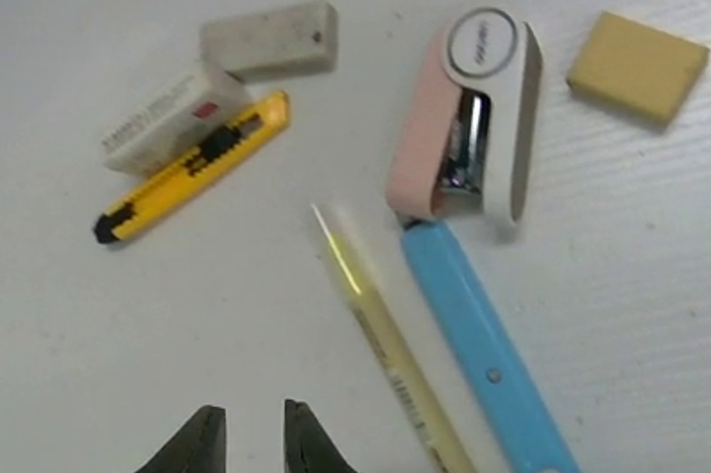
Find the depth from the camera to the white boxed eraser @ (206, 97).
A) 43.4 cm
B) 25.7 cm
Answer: B
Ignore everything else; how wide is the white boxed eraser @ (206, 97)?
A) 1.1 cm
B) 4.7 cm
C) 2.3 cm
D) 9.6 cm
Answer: C
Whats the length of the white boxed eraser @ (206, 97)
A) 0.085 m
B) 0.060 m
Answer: B
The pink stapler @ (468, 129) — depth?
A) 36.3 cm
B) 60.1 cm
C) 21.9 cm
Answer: C
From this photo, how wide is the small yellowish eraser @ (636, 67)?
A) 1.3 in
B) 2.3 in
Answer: A
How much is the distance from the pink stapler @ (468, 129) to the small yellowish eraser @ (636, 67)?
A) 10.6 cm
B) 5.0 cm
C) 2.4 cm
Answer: B
